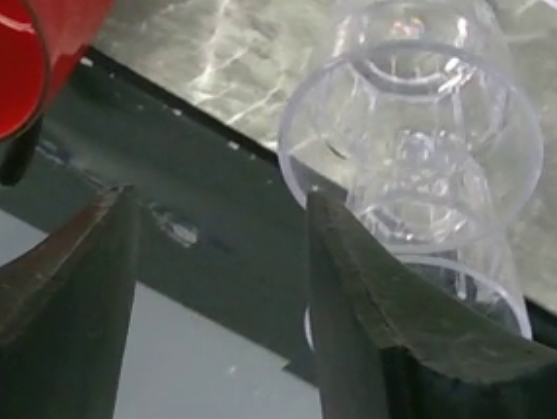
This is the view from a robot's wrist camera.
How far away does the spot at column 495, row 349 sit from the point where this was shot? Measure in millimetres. 76 millimetres.
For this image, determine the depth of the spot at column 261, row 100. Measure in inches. 13.8 inches.
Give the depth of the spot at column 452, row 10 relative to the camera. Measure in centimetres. 28.5 centimetres.
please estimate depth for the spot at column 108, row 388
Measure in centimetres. 12.5 centimetres.
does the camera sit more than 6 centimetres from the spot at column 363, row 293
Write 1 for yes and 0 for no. 1
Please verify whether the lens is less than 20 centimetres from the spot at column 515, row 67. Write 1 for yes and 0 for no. 0
